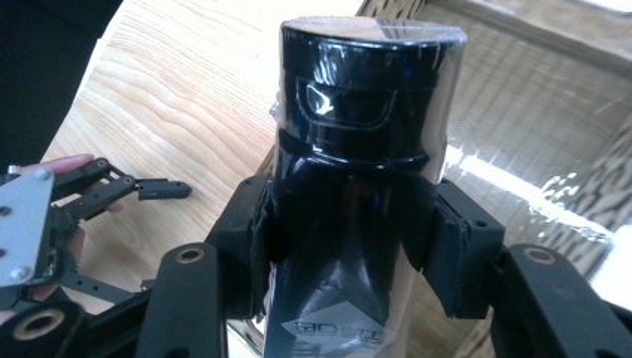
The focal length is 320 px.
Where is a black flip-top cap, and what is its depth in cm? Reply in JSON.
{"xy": [349, 52], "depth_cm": 6.0}
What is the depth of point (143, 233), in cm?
30.6
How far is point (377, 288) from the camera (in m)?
0.079
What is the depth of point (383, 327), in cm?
8.3
